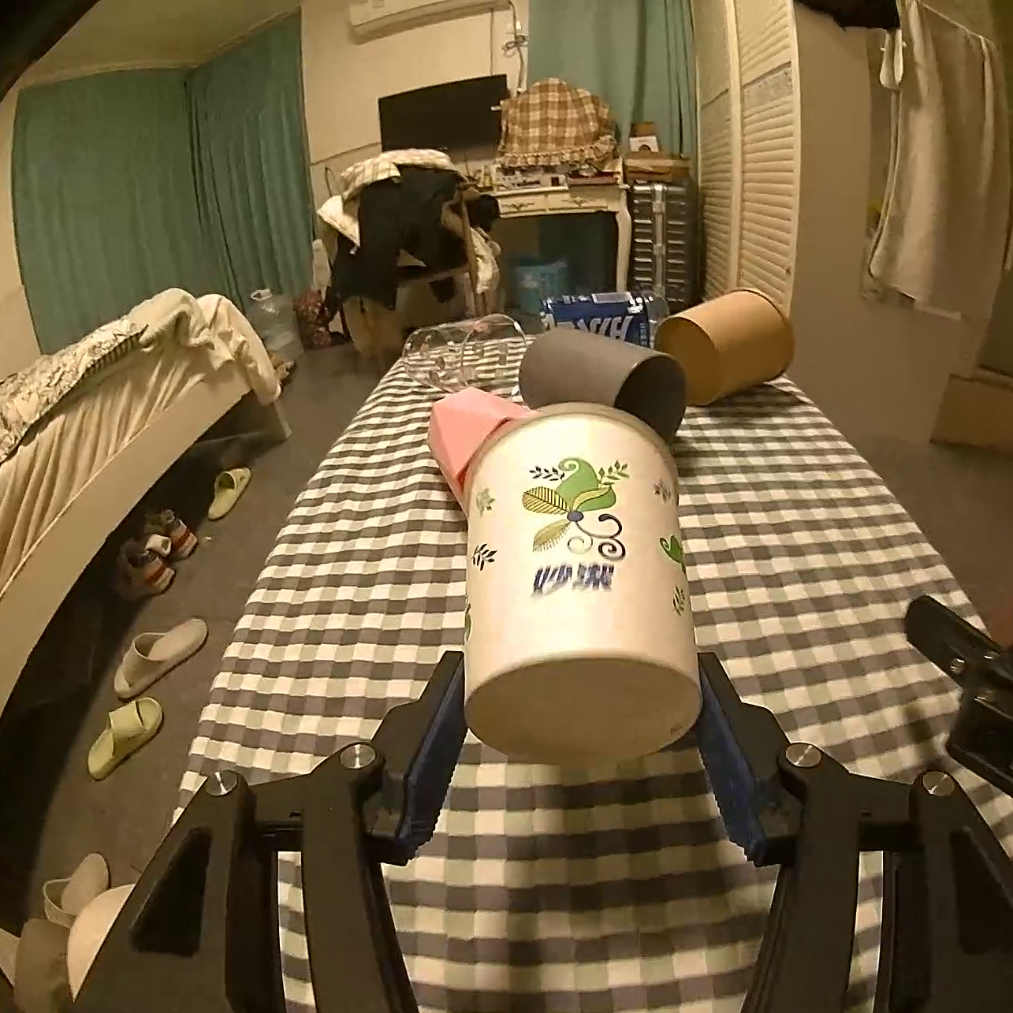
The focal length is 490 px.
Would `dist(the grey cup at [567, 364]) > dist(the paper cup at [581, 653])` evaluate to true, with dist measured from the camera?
Yes
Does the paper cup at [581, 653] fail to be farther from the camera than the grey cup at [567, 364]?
Yes
